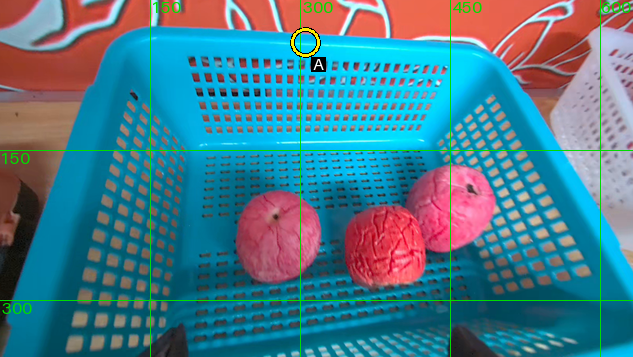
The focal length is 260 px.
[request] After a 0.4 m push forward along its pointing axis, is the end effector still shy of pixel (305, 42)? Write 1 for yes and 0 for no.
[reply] 0
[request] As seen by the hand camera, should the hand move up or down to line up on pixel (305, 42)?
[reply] In image space, the end effector points at pixel (305, 42) after moving up.
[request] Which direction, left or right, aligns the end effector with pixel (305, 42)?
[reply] The lateral correction needed for pixel (305, 42) is to the left.
